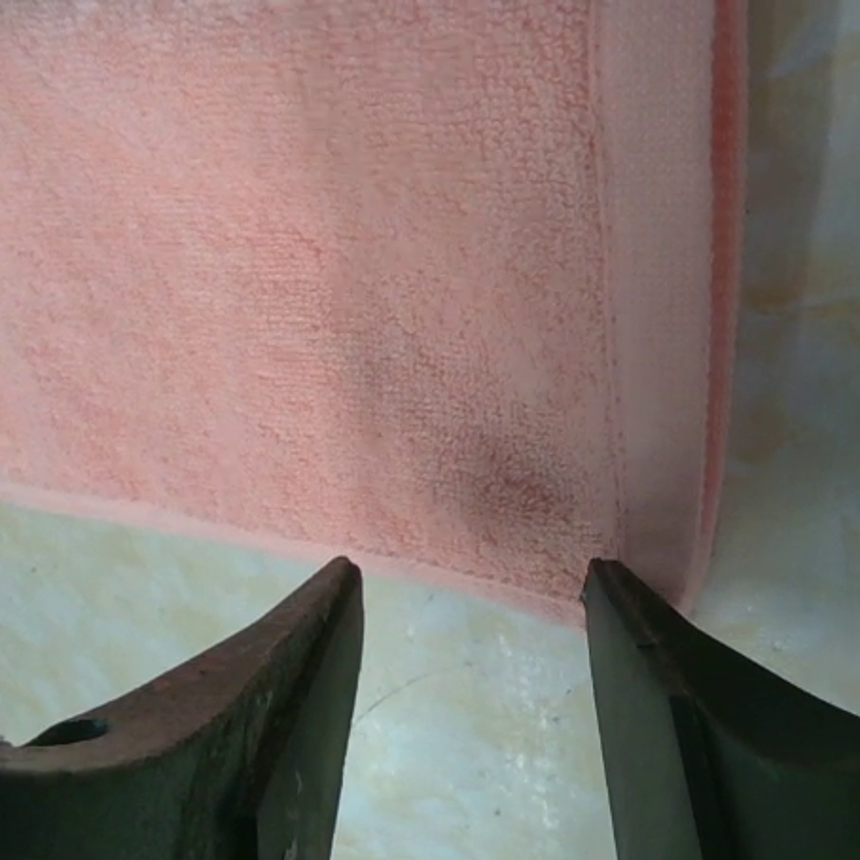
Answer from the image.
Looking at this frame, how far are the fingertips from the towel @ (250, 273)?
8.2 cm.

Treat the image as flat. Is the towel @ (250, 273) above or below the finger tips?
Above.

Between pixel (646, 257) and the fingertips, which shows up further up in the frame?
Pixel (646, 257).

